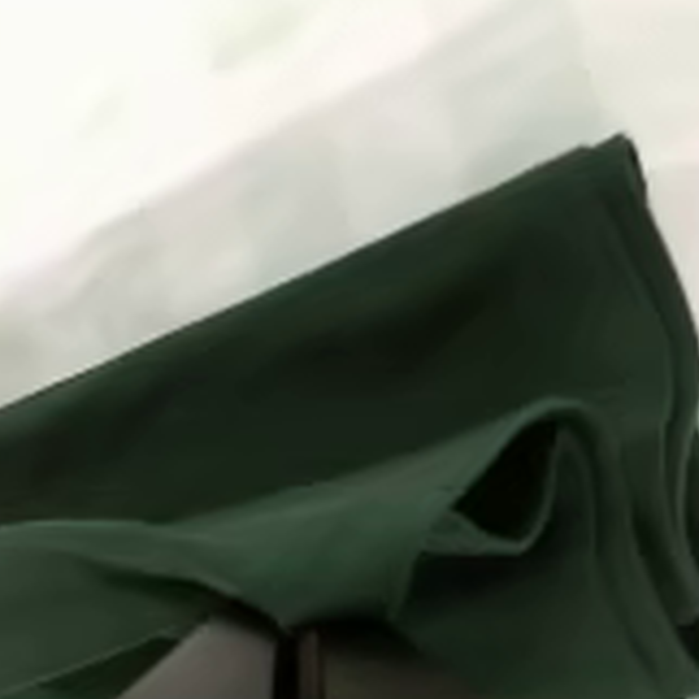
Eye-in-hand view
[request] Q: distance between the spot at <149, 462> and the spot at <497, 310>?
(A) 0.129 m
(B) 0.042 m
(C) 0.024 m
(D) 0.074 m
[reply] A
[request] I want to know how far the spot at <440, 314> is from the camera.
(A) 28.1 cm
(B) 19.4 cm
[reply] A
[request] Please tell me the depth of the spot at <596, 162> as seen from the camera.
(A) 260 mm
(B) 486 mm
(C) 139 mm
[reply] A
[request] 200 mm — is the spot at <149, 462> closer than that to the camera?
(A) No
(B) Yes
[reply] A
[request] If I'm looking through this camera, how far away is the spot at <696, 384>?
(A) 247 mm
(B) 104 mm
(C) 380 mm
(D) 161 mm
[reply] A
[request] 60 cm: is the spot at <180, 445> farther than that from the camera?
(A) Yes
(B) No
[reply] B
